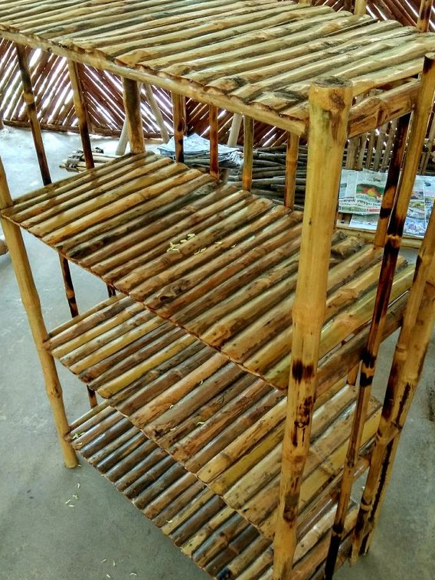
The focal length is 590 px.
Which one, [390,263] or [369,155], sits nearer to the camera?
[390,263]

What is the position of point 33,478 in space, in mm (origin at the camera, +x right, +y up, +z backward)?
(-830, -850, -2626)

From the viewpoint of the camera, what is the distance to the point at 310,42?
136 centimetres

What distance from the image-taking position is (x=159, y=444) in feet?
6.11

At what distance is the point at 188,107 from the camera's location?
17.0ft

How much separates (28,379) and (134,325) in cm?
115

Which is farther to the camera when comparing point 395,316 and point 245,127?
point 245,127

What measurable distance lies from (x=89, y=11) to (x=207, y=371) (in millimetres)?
1181

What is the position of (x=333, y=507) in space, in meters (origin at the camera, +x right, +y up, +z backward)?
(0.44, -0.83, -2.22)

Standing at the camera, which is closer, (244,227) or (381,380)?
(244,227)

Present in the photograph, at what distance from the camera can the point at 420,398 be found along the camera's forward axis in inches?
116

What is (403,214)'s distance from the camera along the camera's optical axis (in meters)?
1.20

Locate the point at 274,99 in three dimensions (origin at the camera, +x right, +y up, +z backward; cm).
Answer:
(10, 33, -104)

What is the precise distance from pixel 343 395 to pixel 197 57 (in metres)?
1.27

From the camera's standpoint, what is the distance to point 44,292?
3762mm

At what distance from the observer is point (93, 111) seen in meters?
5.57

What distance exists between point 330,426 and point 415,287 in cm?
70

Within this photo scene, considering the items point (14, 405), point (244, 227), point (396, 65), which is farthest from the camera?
point (14, 405)

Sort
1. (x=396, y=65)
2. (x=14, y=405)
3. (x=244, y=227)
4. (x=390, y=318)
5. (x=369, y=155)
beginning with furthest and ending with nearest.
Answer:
(x=369, y=155)
(x=14, y=405)
(x=244, y=227)
(x=390, y=318)
(x=396, y=65)

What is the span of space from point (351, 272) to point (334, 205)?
1.82ft

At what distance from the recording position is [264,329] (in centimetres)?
138

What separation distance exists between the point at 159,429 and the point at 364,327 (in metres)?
0.75

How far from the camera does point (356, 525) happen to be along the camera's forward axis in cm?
206
